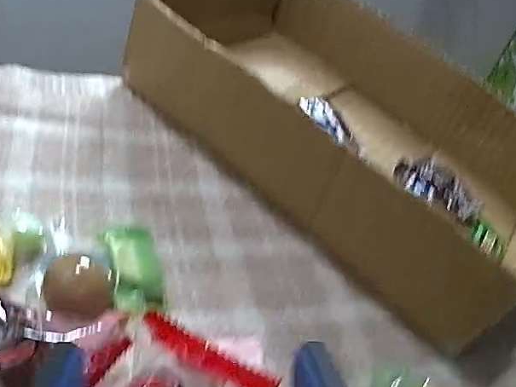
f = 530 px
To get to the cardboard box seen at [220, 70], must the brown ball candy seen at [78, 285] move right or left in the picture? right
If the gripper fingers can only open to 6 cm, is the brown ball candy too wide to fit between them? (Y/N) N
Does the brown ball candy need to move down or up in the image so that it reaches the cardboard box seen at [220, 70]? up
